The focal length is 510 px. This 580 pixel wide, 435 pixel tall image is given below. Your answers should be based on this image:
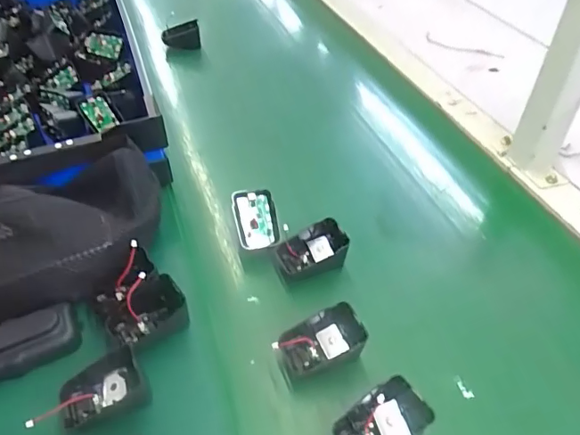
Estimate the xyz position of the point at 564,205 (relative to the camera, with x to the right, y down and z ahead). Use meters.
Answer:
(0.305, -0.013, 0.591)

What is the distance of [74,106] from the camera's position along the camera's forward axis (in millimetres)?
657

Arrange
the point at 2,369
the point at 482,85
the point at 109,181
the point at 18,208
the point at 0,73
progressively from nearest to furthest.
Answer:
the point at 2,369
the point at 18,208
the point at 109,181
the point at 0,73
the point at 482,85

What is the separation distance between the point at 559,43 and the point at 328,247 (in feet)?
1.030

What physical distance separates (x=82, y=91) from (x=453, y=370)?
584 mm

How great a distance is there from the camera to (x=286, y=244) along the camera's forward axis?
0.516 m

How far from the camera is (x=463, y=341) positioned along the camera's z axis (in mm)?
494

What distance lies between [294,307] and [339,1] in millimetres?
859

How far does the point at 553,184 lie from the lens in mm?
615

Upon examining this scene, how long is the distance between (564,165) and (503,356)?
0.936 ft

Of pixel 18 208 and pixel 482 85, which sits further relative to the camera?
pixel 482 85

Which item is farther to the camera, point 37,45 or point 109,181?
point 37,45

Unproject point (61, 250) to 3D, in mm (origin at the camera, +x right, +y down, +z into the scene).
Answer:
(-211, 31, 455)

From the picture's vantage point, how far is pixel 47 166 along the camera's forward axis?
528 millimetres

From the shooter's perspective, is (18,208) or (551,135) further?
(551,135)

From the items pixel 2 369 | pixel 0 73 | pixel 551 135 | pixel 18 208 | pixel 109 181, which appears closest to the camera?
pixel 2 369

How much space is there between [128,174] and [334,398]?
29.9 cm

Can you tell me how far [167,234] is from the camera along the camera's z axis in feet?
1.728

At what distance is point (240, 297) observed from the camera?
49.5 centimetres

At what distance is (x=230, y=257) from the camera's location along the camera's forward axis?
20.70 inches

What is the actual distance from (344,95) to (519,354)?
0.852 meters

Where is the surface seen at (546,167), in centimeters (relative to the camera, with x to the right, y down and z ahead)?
(30.1, -5.9, 62.2)

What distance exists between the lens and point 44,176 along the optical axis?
531 millimetres
